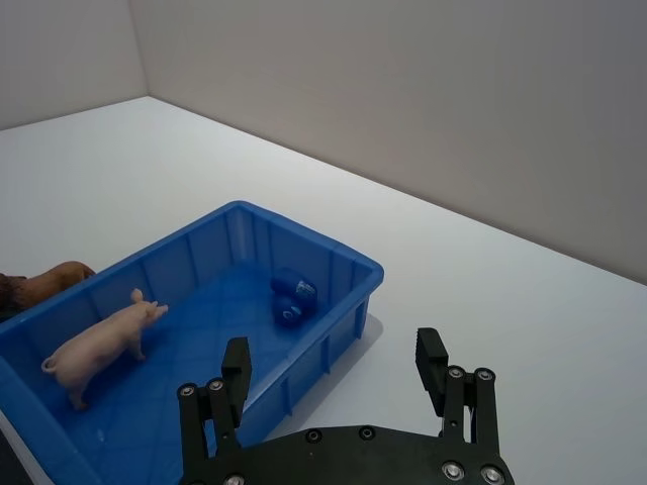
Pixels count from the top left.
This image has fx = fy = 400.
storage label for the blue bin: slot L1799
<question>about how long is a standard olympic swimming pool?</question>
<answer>it's 50 meters long.</answer>
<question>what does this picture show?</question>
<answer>it shows a black gripper in front of a blue bin holding a toy pig and a small blue object on a white surface.</answer>
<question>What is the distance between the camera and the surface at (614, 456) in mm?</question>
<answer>280 millimeters</answer>
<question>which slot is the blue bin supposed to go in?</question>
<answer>slot L1799</answer>
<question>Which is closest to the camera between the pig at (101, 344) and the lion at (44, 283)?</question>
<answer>The pig</answer>
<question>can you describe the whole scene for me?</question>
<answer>a blue plastic bin sits on a white surface with a toy pig and a small blue object inside it. a brown animal figure is partly visible just outside the bin on the left. a black two-fingered gripper reaches in from the bottom, and plain pale walls stand behind.</answer>
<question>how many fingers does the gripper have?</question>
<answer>it has two fingers.</answer>
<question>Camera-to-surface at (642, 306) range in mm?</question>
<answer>398 millimeters</answer>
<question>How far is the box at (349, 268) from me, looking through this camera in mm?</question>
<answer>346 millimeters</answer>
